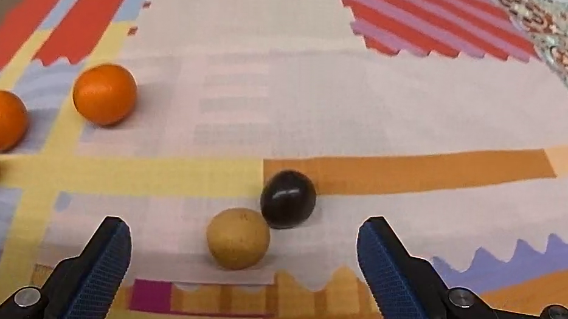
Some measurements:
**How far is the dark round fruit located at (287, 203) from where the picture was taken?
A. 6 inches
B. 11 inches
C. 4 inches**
A. 6 inches

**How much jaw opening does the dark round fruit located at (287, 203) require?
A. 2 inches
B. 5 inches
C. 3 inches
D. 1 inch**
D. 1 inch

